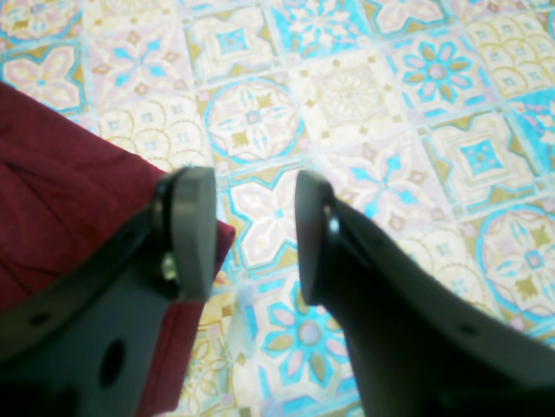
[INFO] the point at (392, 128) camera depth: 11.3 inches
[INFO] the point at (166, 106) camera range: 10.8 inches
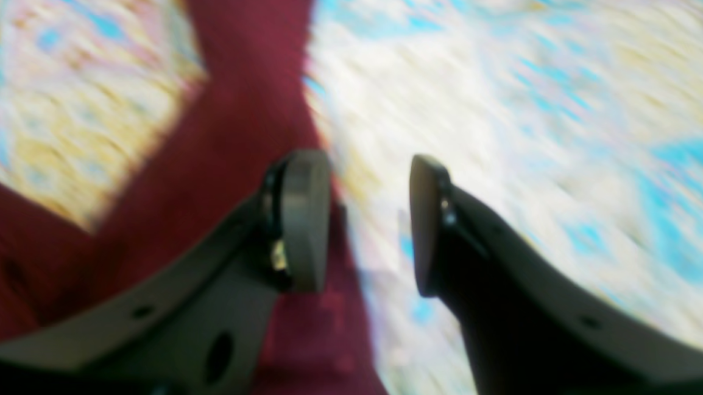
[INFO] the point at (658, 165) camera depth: 8.0 inches
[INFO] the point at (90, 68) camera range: 7.3 inches
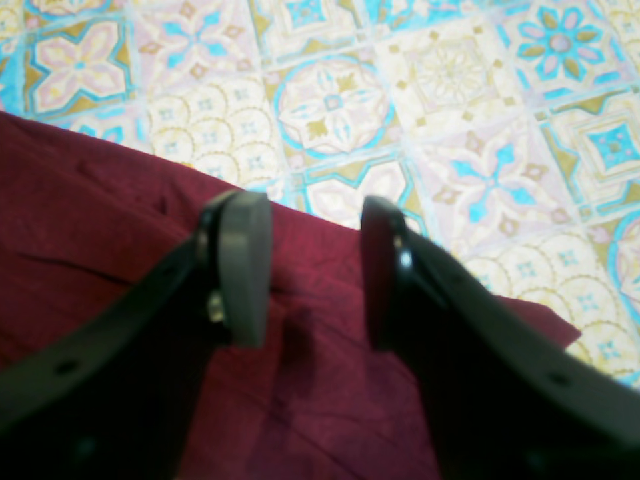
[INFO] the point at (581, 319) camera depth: 8.8 inches
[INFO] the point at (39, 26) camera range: 11.1 inches
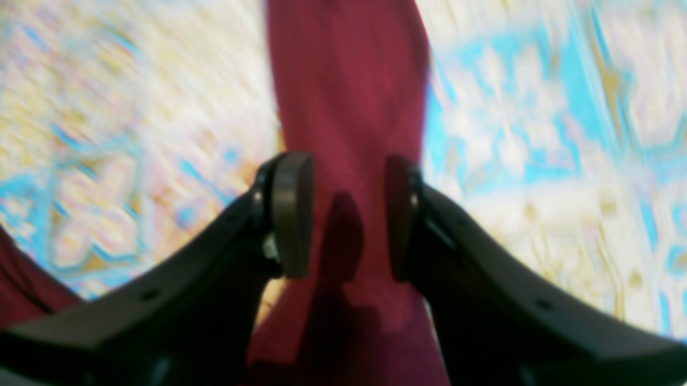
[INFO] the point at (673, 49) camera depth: 5.8 inches
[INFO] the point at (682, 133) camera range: 5.5 inches
